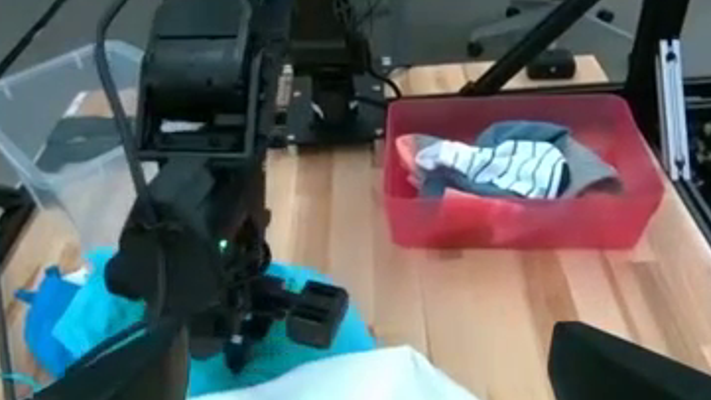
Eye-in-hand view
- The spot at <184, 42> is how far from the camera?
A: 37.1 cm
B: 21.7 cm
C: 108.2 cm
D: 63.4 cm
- A: 37.1 cm
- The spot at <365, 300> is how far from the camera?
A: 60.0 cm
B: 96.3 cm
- A: 60.0 cm
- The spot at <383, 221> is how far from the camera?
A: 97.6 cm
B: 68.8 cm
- B: 68.8 cm
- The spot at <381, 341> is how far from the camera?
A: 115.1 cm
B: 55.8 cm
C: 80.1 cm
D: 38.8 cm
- B: 55.8 cm
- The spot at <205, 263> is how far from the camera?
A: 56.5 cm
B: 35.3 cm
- B: 35.3 cm
